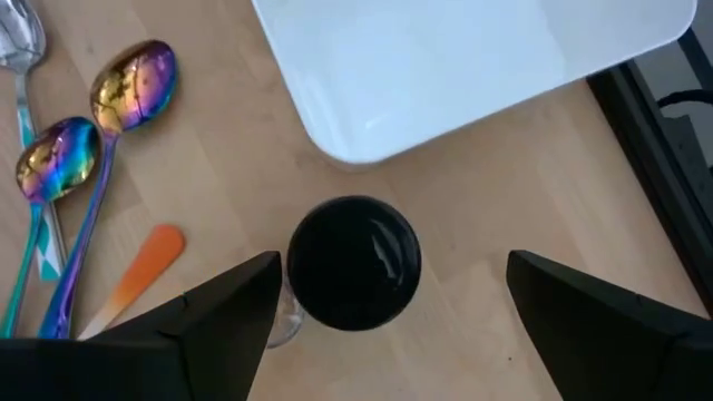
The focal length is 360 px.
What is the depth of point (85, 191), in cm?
21.2
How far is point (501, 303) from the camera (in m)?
0.230
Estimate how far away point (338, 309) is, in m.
0.114
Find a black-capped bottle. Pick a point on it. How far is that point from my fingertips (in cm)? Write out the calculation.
Where the fingertips would meet: at (393, 263), depth ≈ 10.9 cm
Black-capped bottle: at (355, 264), depth ≈ 11.4 cm
Forward = object depth - fingertip depth = 11.4 - 10.9 = 0.5 cm
Right of the fingertips ≈ -1.1 cm
Down from the fingertips ≈ 0.1 cm
Distance = √(forward² + right² + down²) = √(0.5² + (-1.1)² + 0.1²) = 1.2 cm
